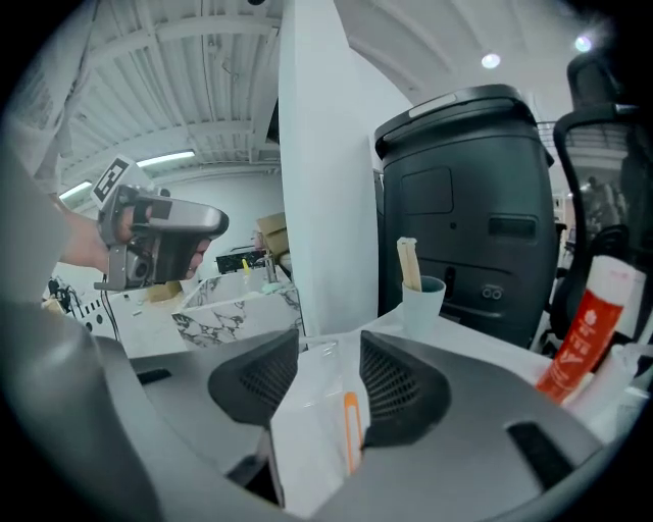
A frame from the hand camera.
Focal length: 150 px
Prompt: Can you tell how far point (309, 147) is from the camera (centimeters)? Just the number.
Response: 33.5

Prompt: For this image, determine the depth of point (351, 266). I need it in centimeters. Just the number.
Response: 44.9

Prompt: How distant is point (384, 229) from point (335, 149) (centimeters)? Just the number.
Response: 31.4

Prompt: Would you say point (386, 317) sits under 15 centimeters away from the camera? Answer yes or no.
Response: No.

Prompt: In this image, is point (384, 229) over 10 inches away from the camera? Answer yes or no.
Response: Yes.

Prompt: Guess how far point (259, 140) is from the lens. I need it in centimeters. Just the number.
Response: 220.3

